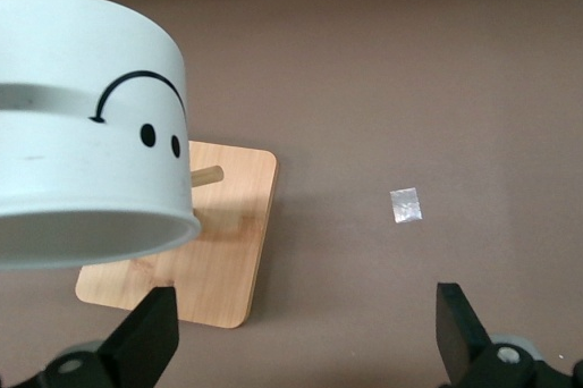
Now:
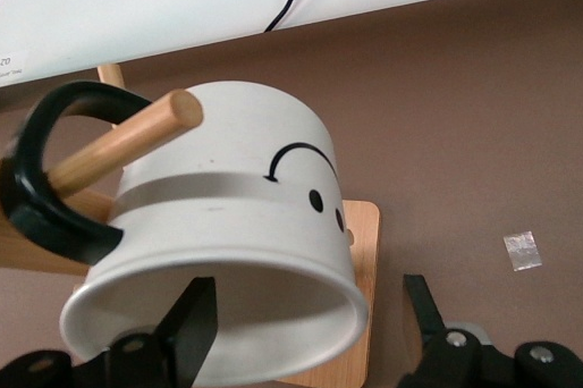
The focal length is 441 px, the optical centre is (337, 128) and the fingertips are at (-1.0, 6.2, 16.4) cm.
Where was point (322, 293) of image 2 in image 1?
[152, 228]
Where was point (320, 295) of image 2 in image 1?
[150, 230]
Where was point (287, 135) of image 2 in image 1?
[128, 62]
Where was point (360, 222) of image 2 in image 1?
[256, 170]
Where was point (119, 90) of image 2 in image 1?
out of view
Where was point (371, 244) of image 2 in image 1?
[264, 191]
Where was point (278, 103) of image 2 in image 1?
[119, 23]
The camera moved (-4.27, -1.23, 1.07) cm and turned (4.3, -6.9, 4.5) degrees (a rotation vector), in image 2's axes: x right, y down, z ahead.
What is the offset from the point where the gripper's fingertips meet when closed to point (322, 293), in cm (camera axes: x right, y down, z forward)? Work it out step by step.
In image 1: (152, 228)
Lens distortion: small
Without the rotation = (152, 228) rotated by (-4.3, 6.9, -4.5) degrees = (218, 271)
Shift in x = 218 − 322 = -104 px
Pixels from centre = 218 − 337 = -119 px
Depth = (focal length × move right − pixels from centre × move ahead) ÷ shift = (441 × (-4.27) − (-119) × 1.07) ÷ (-104) = (-1883.07 − (-127.33)) ÷ (-104) = -1755.74 ÷ (-104) = 16.9 cm
Right of the camera = (x − centre x) × depth ÷ focal length = (322 − 337) × 16.9 ÷ 441 = -0.6 cm
Down from the camera = (y − centre y) × depth ÷ focal length = (293 − 128) × 16.9 ÷ 441 = 6.3 cm
From the fingertips = (right, down, depth) − fingertips = (-0.6, 6.3, 16.9) − (-1.0, 6.2, 16.4) = (0.4, 0.1, 0.5) cm
If I closed now, would that point be between the fingertips? yes
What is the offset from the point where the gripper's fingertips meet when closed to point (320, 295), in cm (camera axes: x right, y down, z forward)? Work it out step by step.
In image 1: (150, 230)
Lens distortion: small
Without the rotation = (150, 230) rotated by (-4.3, 6.9, -4.5) degrees = (216, 273)
Shift in x = 216 − 320 = -104 px
Pixels from centre = 216 − 337 = -121 px
Depth = (focal length × move right − pixels from centre × move ahead) ÷ shift = (441 × (-4.27) − (-121) × 1.07) ÷ (-104) = (-1883.07 − (-129.47)) ÷ (-104) = -1753.6 ÷ (-104) = 16.9 cm
Right of the camera = (x − centre x) × depth ÷ focal length = (320 − 337) × 16.9 ÷ 441 = -0.7 cm
Down from the camera = (y − centre y) × depth ÷ focal length = (295 − 128) × 16.9 ÷ 441 = 6.4 cm
From the fingertips = (right, down, depth) − fingertips = (-0.7, 6.4, 16.9) − (-1.0, 6.2, 16.4) = (0.3, 0.2, 0.5) cm
If I closed now, would that point be between the fingertips? yes
